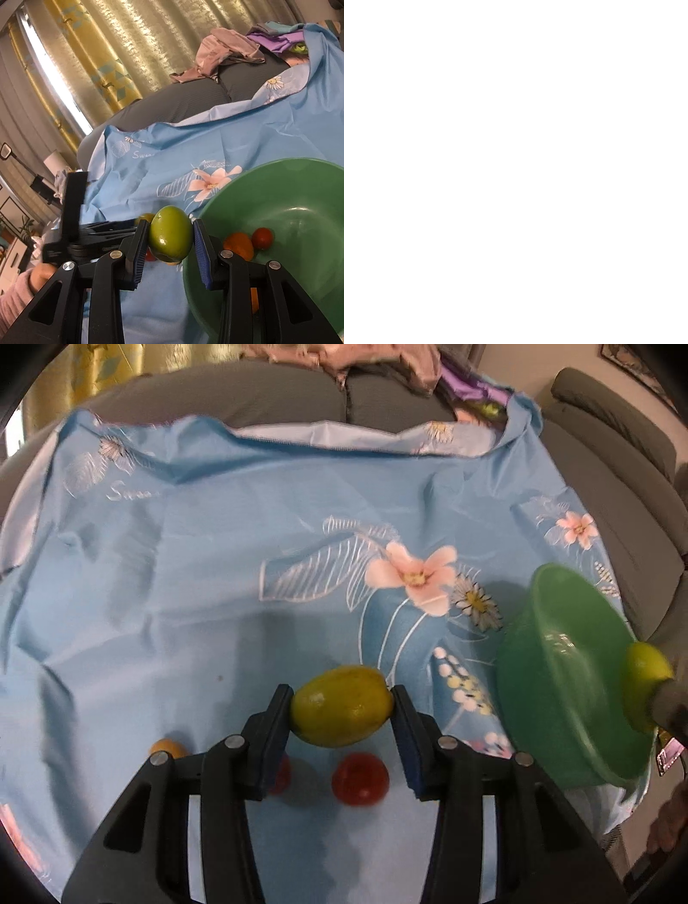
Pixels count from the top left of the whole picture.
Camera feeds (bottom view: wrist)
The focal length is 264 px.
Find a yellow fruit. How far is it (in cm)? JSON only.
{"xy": [342, 711], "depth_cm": 9.7}
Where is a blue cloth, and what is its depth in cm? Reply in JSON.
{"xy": [215, 560], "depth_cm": 19.4}
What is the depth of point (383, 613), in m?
0.177
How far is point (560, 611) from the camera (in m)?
0.209
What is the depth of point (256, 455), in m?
0.328
